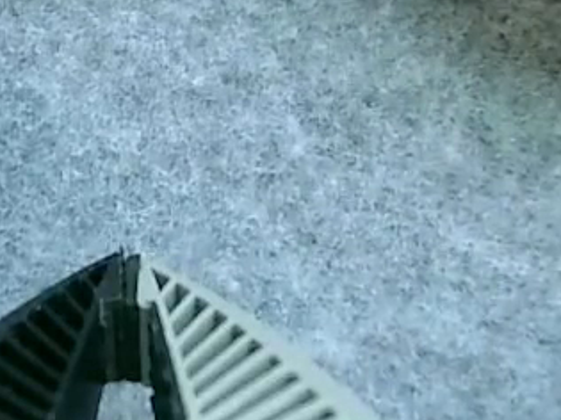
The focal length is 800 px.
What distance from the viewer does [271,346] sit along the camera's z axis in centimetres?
10.5

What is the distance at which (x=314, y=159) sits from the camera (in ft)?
0.467

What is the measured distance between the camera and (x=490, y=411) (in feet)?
0.488

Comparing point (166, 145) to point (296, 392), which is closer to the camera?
point (296, 392)

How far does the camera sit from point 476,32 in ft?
0.495

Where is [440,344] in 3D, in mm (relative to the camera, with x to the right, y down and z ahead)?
(27, 23, 147)

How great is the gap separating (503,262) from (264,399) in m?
0.069

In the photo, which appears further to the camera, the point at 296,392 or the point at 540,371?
the point at 540,371

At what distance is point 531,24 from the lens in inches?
6.04

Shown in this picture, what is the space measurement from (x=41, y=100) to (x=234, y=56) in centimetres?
3.4

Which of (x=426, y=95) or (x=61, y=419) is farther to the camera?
(x=426, y=95)

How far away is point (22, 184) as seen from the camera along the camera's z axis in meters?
0.130

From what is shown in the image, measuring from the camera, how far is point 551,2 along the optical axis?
15.5 cm

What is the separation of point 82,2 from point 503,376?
9.8 cm

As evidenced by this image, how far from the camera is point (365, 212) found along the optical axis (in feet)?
0.474

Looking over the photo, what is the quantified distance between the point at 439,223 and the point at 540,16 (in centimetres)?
4.3

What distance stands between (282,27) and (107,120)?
1.38 inches

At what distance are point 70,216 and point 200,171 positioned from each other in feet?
0.077

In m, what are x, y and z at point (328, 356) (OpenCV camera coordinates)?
(0.008, 0.025, 0.142)

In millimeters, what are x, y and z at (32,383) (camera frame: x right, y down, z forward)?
(-30, 21, 97)

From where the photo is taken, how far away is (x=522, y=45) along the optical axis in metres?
0.153
